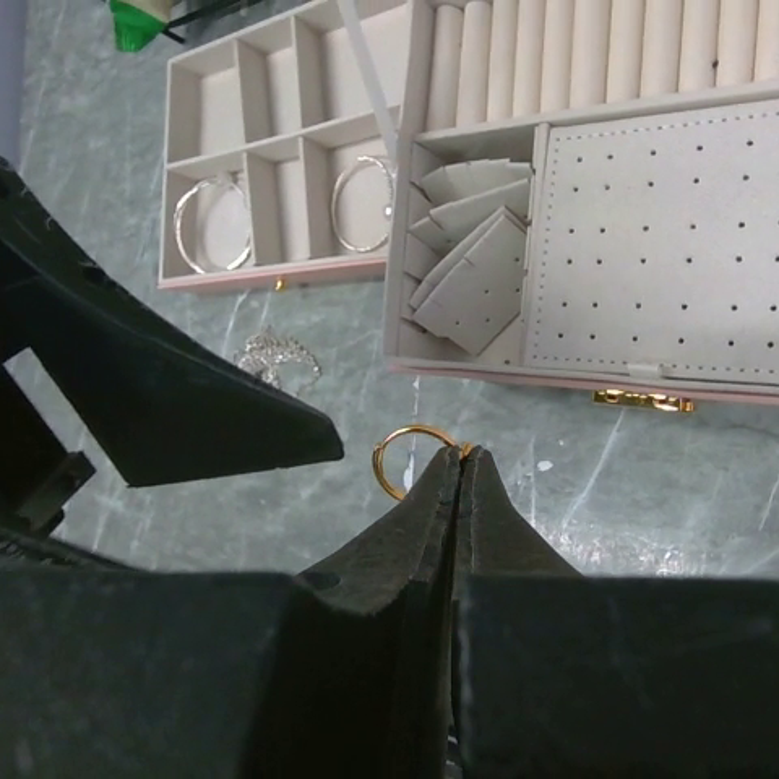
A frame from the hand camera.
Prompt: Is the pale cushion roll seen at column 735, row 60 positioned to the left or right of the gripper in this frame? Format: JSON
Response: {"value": "right"}

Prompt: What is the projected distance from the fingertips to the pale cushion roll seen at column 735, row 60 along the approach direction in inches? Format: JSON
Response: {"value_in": 5.9}

